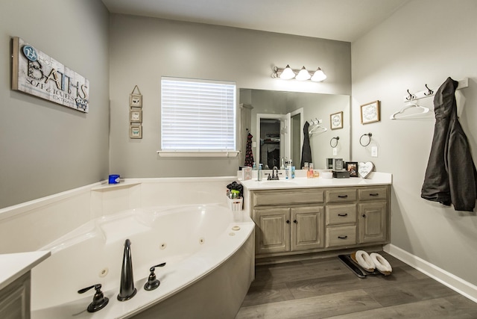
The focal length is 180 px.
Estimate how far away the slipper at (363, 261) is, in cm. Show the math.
Opposite edges: (355, 251), (374, 271)
Physical size across the line of sight ~ 27.5 cm
Size in pixels = sqrt((374 - 355)**2 + (271 - 251)**2) = 28 px
Distance = focal length * physical size / size in pixels = 180 * 27.5 / 28 = 176.8 cm
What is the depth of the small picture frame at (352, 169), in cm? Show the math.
Opposite edges: (351, 161), (351, 177)
Physical size across the line of sight ~ 21.0 cm
Size in pixels = 177 - 161 = 16 px
Distance = focal length * physical size / size in pixels = 180 * 21.0 / 16 = 236.2 cm
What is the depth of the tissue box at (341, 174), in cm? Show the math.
Opposite edges: (332, 174), (349, 174)
Physical size across the line of sight ~ 22.4 cm
Size in pixels = 349 - 332 = 17 px
Distance = focal length * physical size / size in pixels = 180 * 22.4 / 17 = 237.2 cm
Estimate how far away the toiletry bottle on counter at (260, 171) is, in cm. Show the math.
Opposite edges: (260, 163), (259, 181)
Physical size across the line of sight ~ 22.4 cm
Size in pixels = sqrt((260 - 259)**2 + (181 - 163)**2) = 18 px
Distance = focal length * physical size / size in pixels = 180 * 22.4 / 18 = 224.0 cm
